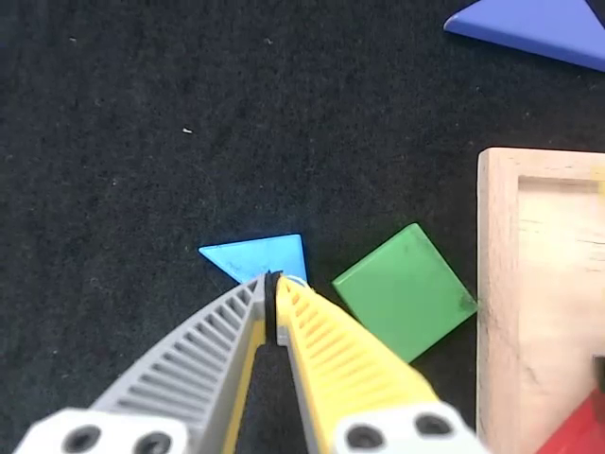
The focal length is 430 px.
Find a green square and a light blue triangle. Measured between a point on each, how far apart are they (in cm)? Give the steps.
Green square: pixel (404, 291), depth ~ 14.0 cm
Light blue triangle: pixel (256, 256), depth ~ 14.1 cm
Gap in the image plane ~ 5.0 cm
Depth gap = 14.1 - 14.0 = 0.1 cm
Straight-line distance = sqrt(gap in the image plane**2 + depth gap**2) = sqrt(5.0**2 + 0.1**2) = 5.0 cm
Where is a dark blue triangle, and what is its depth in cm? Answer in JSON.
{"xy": [538, 28], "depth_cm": 15.4}
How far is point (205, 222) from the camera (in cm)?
14.9
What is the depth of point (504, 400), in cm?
13.9
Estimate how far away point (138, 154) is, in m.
0.152
